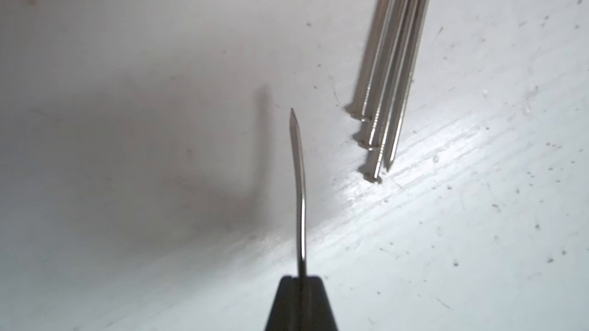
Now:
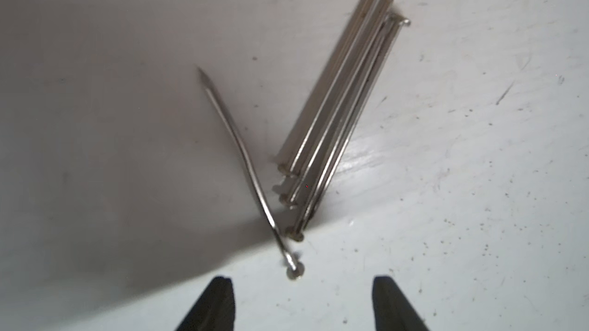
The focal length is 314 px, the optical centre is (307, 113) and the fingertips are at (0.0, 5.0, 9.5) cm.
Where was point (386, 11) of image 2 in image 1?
out of view
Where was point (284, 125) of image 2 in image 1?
[348, 76]
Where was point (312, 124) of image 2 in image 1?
[372, 70]
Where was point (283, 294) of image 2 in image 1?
[384, 238]
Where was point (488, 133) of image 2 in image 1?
[577, 37]
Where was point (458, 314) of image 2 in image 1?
out of view
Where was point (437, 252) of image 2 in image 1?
[547, 181]
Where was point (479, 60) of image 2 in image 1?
out of view
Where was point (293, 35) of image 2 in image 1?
out of view
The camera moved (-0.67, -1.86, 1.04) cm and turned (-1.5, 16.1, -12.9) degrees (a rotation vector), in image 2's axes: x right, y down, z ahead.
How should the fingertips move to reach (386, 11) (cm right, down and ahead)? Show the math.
Match in image 1: out of view, so can't triangulate
Depth by eye ≈ 10.3 cm
Right of the camera ≈ 2.6 cm
Down from the camera ≈ -3.1 cm
From the fingertips = (right, down, depth) - fingertips = (2.6, -3.1, 10.3) - (0.0, 5.0, 9.5) = (2.6, -8.1, 0.8) cm
Between the fingers? no
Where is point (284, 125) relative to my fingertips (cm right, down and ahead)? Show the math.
Match in image 1: (348, 76)
Lens distortion: small
Without the rotation = (348, 76) rotated by (1.5, -16.1, 12.9) degrees = (268, 68)
Parallax in y = 68 - 125 = -57 px
Pixels from centre = 68 - 113 = -45 px
Depth = (focal length · move down - pixels from centre · move ahead) / parallax = (314 · (-1.86) - (-45) · 1.04) / (-57) = (-584.04 - (-46.8)) / (-57) = -537.24 / (-57) = 9.4 cm
Right of the camera = (x - centre x) · depth / focal length = (284 - 307) · 9.4 / 314 = -0.7 cm
Down from the camera = (y - centre y) · depth / focal length = (125 - 113) · 9.4 / 314 = 0.4 cm
From the fingertips = (right, down, depth) - fingertips = (-0.7, 0.4, 9.4) - (0.0, 5.0, 9.5) = (-0.7, -4.6, -0.1) cm
Between the fingers? no
